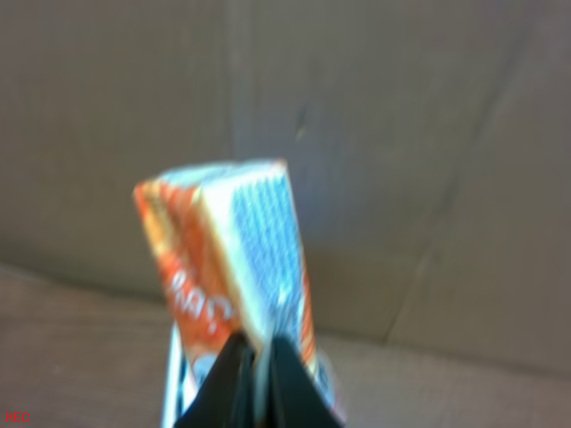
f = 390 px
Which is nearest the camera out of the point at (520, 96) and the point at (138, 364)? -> point at (520, 96)
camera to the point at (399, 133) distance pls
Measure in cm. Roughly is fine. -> 24
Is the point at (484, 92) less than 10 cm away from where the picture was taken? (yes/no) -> No.
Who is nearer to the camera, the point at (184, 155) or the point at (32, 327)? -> point at (184, 155)
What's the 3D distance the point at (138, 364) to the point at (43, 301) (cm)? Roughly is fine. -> 14
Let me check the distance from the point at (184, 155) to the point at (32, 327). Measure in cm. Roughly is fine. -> 26
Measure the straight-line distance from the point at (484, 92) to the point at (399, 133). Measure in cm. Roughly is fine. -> 5
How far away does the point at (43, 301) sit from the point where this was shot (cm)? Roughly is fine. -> 39
